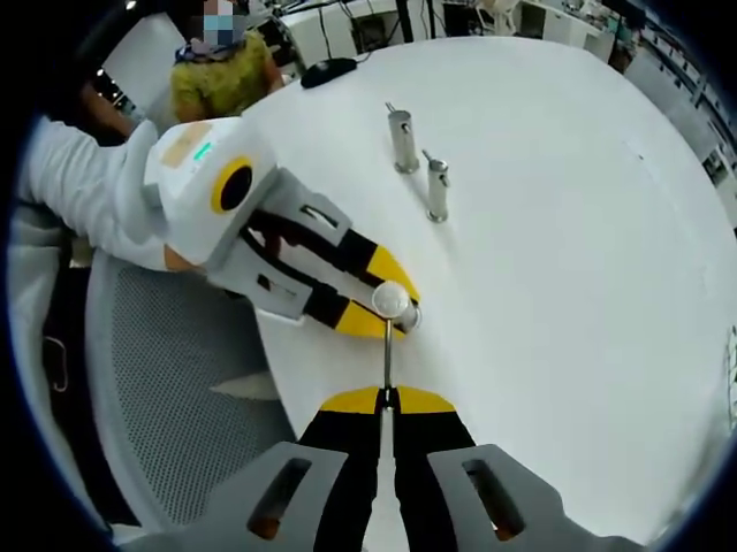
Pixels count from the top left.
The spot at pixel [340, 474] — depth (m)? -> 0.046 m
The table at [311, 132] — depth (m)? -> 0.273 m
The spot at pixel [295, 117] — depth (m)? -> 0.297 m
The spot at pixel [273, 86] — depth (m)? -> 0.656 m
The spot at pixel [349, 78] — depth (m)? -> 0.312 m
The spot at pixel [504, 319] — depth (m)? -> 0.166 m
